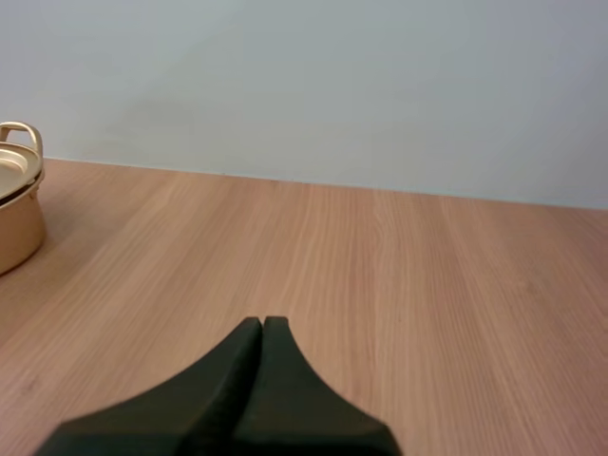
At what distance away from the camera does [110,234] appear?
377 millimetres

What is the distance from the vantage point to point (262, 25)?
1.283ft

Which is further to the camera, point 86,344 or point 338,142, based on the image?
point 338,142

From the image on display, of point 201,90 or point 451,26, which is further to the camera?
point 201,90

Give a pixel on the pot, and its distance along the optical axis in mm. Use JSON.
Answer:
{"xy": [19, 195], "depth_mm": 306}

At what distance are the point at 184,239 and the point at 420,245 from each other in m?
0.242

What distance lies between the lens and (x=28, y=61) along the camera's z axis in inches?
17.64

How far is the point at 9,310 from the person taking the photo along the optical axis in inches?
11.36

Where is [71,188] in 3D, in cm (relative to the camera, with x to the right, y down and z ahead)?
(-29.2, -5.4, 45.4)

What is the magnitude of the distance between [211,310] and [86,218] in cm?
20.7

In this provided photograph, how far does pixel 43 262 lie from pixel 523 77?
512 millimetres

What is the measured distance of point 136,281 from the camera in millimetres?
321

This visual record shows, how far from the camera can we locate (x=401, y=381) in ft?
0.817

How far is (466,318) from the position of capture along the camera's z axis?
0.980 ft

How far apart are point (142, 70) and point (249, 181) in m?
0.182

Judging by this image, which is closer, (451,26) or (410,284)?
(410,284)

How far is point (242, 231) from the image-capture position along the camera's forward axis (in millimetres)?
391

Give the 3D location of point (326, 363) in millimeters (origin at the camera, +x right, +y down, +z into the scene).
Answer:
(14, 93, 259)
